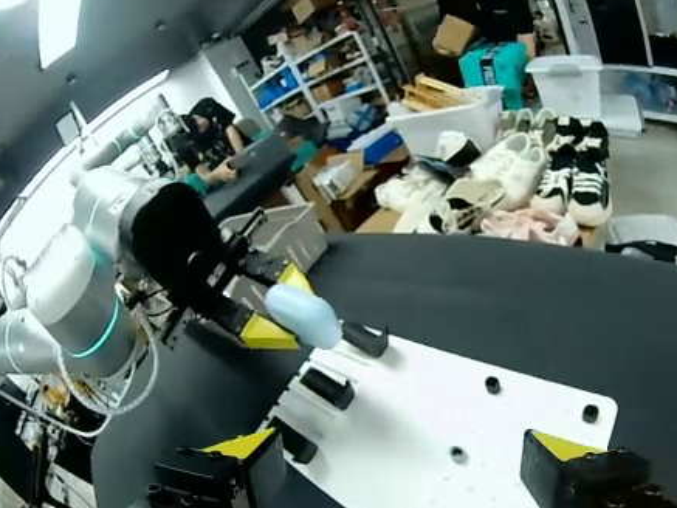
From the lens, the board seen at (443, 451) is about 19.6 cm away.
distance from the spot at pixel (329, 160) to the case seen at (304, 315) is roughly 215.7 cm
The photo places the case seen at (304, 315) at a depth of 19.3 cm.
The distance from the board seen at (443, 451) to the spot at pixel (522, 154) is 88.1 cm.
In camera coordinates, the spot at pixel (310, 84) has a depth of 377.1 cm.
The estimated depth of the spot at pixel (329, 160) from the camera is 223.4 cm.
